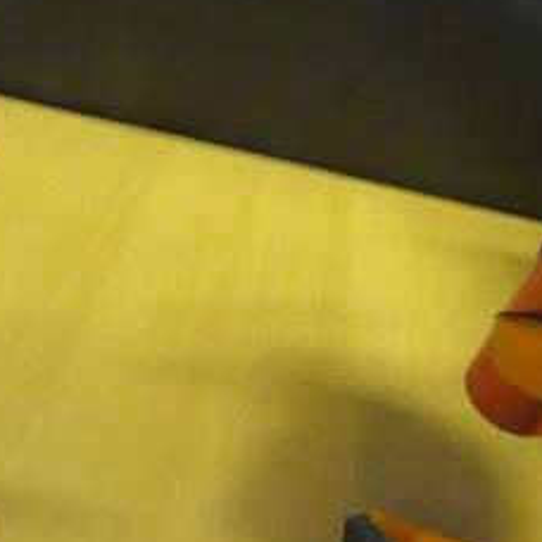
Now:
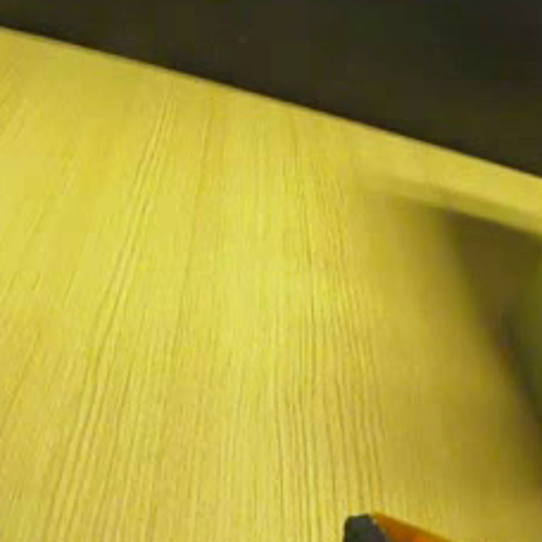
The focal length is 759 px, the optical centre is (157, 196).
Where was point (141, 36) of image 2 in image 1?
[261, 131]
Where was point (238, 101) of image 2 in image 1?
[359, 188]
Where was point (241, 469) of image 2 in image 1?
out of view
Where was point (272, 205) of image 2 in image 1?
[396, 305]
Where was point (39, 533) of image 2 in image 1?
out of view
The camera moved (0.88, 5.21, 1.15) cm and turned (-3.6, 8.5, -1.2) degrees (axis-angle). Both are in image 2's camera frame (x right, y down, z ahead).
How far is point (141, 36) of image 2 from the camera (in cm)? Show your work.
Match in image 1: (261, 131)
Lens distortion: too large to triangulate
Depth ≈ 65.4 cm
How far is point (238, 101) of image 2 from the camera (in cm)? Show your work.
Match in image 1: (359, 188)
Lens distortion: too large to triangulate
Depth ≈ 71.9 cm
